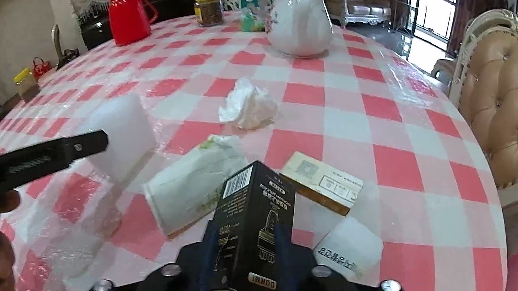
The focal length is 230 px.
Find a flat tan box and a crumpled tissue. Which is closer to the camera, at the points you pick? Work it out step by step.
Flat tan box: pixel (322, 187), depth ≈ 17.4 cm
Crumpled tissue: pixel (248, 105), depth ≈ 21.3 cm
Comparison: 17.4 < 21.3
Answer: flat tan box
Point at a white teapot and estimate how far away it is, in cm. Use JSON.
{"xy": [298, 23], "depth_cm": 31.5}
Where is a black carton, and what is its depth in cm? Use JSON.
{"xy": [257, 227], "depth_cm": 12.0}
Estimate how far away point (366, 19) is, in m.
2.995
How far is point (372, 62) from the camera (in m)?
0.372
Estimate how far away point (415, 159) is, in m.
0.204
